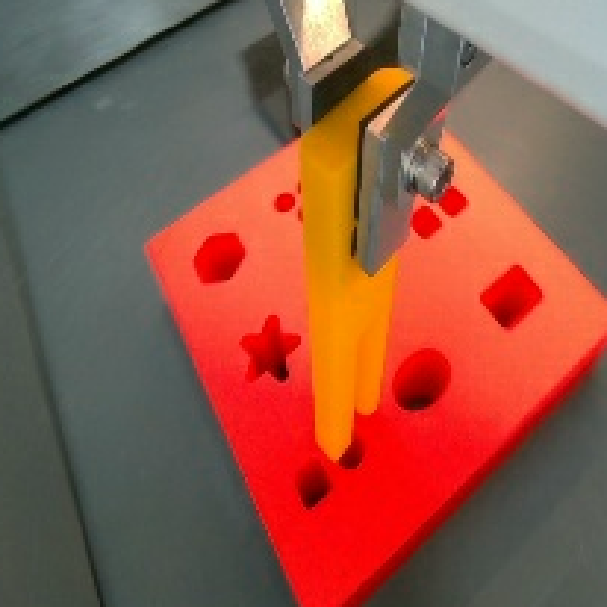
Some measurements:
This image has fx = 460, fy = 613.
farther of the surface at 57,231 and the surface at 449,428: The surface at 57,231.
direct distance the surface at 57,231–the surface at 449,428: 14.4 inches.
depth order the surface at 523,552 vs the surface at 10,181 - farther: The surface at 10,181.
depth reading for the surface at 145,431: 13.1 inches.
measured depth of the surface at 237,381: 11.2 inches.
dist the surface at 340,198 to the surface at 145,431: 10.0 inches.
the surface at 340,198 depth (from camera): 5.0 inches.
